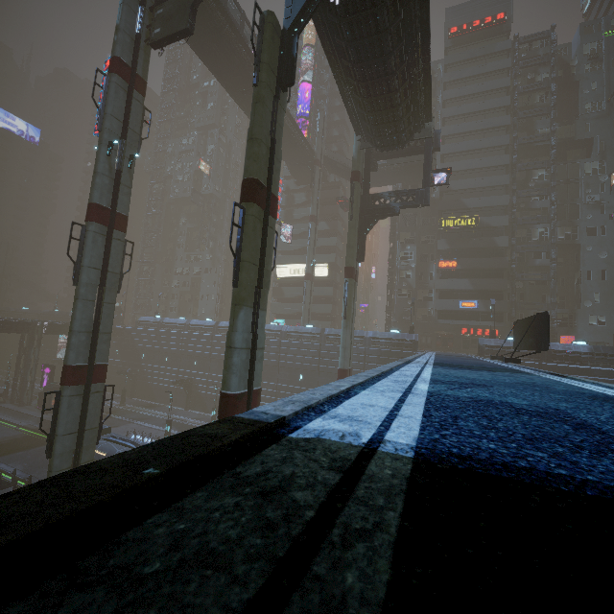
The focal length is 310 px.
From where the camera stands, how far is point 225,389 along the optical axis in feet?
40.4

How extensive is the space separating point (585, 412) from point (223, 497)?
13.0 ft

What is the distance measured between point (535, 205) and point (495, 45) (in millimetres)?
25153

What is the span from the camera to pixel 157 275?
237 ft

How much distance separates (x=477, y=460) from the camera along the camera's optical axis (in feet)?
5.19

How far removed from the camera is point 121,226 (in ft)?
61.0

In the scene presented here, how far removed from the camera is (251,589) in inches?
26.6

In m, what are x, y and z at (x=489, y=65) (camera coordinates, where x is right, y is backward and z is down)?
(27.38, -46.00, -36.15)

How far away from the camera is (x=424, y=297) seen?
48.6 m

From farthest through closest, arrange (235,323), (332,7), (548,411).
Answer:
1. (332,7)
2. (235,323)
3. (548,411)

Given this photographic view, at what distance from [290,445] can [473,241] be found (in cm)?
4971

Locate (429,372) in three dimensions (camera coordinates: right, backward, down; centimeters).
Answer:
(266, -669, 143)

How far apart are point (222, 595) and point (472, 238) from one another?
50.7 meters

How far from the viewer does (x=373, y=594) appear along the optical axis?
688 millimetres

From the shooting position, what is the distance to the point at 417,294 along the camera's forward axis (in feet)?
161

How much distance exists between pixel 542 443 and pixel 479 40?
2627 inches

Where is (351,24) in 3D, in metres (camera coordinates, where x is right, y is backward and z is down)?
(2.19, -15.06, -13.86)

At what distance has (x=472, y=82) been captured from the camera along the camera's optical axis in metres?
47.0

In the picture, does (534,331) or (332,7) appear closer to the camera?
(332,7)

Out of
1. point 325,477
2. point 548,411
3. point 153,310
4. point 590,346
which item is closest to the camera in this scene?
point 325,477

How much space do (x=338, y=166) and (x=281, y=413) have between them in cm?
5243

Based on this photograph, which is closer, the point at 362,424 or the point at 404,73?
the point at 362,424

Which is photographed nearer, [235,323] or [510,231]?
[235,323]
